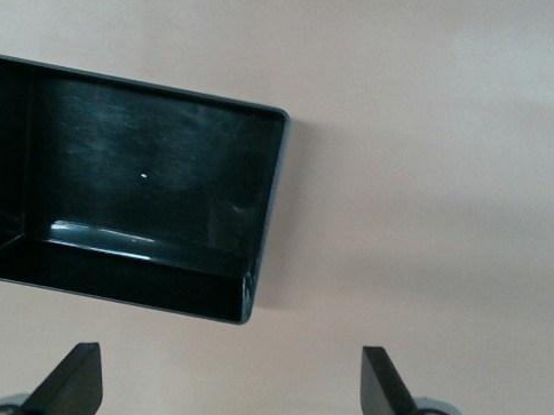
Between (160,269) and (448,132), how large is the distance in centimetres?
40.0

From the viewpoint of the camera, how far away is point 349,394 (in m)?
0.64

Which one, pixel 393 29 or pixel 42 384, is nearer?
pixel 42 384

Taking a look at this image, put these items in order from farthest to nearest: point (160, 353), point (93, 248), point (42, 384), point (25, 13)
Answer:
point (160, 353) → point (93, 248) → point (25, 13) → point (42, 384)

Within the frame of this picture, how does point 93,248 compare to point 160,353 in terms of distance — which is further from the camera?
point 160,353

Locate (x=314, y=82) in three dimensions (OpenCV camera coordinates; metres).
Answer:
(0.044, -0.149, 0.527)

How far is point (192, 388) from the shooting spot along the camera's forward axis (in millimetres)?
633

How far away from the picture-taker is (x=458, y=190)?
561 mm

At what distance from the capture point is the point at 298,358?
620 mm

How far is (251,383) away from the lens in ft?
2.07

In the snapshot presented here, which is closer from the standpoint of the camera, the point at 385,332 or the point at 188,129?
the point at 188,129

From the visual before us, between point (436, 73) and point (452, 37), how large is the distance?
0.145ft

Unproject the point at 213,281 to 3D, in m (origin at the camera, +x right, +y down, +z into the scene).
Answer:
(-0.082, 0.096, 0.572)

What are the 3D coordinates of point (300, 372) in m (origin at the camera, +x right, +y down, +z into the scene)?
(0.033, 0.230, 0.626)

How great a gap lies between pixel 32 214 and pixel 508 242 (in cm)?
62.1

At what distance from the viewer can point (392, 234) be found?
1.888 ft

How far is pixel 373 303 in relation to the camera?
60.0cm

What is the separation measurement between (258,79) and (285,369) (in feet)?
1.30

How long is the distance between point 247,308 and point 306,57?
299 mm

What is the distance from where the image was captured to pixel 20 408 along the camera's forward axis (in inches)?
4.43

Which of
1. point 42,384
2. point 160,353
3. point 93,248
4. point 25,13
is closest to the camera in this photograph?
point 42,384

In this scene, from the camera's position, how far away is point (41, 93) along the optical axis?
0.53m

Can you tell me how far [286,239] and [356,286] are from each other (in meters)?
0.11
